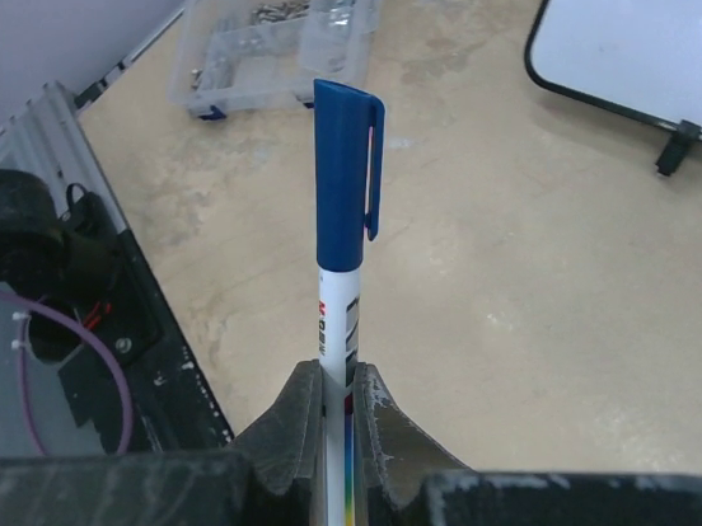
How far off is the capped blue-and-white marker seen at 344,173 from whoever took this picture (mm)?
about 119 millimeters

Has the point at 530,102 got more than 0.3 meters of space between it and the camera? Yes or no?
yes

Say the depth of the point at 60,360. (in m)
about 0.515 meters

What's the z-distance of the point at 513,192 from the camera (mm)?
about 406 millimeters

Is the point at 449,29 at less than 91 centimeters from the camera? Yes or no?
yes

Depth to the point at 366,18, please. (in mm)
about 492 millimeters

